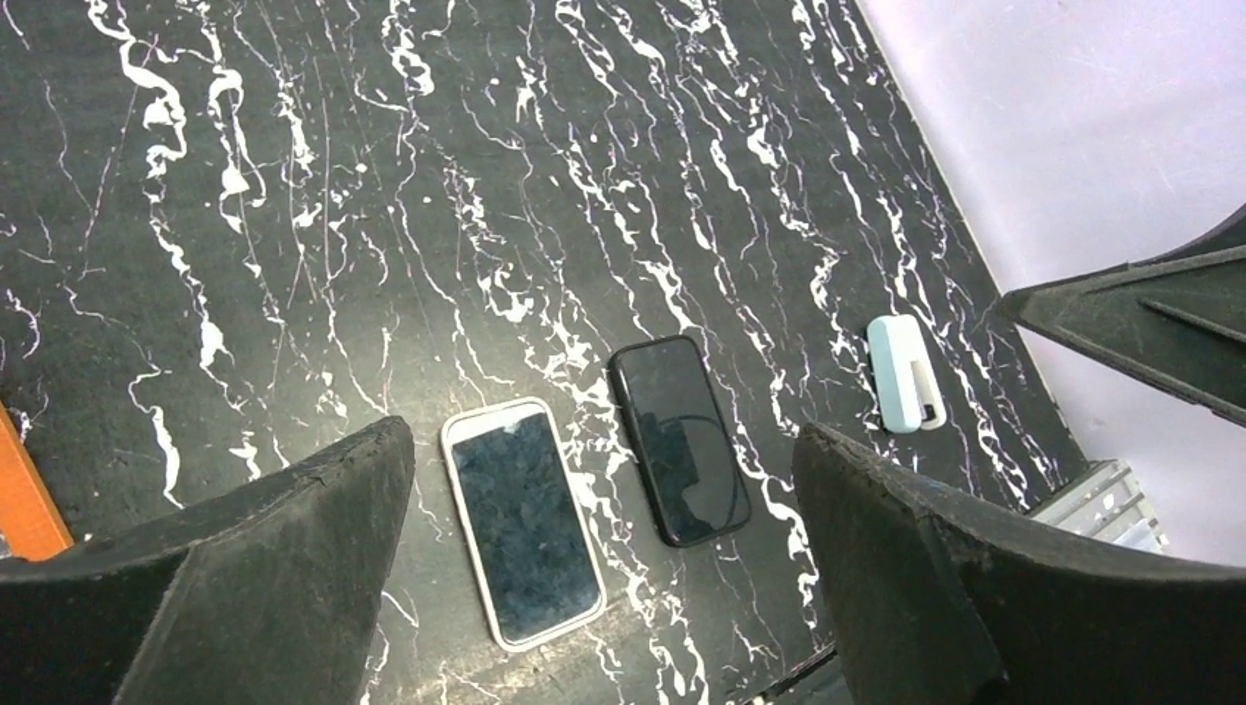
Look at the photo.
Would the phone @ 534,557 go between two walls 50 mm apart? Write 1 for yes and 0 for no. 0
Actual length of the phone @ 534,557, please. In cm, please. Roughly 15.1 cm at its longest.
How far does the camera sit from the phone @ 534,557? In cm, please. Looks like 40.3 cm.
